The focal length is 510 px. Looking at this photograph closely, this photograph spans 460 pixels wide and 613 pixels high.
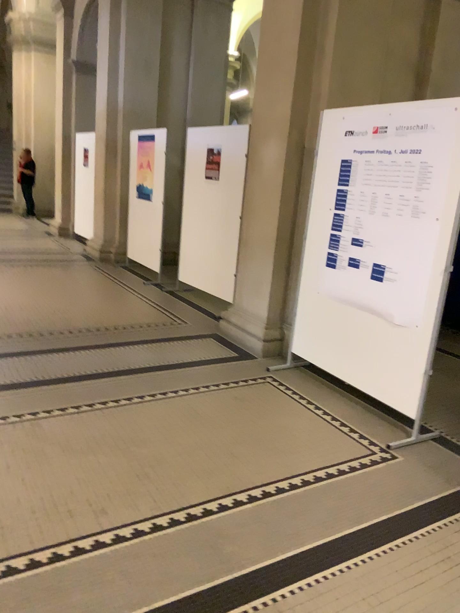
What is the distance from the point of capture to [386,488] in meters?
2.51

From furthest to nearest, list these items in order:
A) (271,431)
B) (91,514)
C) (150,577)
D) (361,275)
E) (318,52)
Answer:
(318,52) → (361,275) → (271,431) → (91,514) → (150,577)

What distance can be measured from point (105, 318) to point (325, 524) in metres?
3.04

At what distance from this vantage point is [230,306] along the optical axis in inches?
185

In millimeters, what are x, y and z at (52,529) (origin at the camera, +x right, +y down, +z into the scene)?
(-688, 896, 1984)

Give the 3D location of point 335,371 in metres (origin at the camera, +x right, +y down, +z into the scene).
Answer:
(0.74, 0.50, 3.54)

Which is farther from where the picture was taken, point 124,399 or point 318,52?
point 318,52

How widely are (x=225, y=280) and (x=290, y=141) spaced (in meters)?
1.44

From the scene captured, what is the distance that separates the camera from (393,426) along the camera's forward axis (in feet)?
10.3

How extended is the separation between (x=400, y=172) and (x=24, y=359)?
2.78 m

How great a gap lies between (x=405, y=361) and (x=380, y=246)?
71 centimetres

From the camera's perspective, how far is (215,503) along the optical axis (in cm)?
226

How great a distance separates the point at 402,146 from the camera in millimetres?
2955

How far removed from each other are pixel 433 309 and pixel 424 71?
2.58 meters

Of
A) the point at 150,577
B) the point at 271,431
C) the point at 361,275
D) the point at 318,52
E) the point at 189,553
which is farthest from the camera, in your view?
the point at 318,52

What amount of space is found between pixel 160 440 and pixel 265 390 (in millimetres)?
1012

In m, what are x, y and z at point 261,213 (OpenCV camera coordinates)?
(0.26, -0.71, 4.18)

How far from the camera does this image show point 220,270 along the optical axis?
4.92m

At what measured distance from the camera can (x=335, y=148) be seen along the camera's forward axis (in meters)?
3.43

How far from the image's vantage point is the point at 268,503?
2.31 meters

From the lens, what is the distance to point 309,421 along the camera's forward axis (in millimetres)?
3133

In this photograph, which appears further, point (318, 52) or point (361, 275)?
point (318, 52)

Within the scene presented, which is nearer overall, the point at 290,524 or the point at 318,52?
the point at 290,524
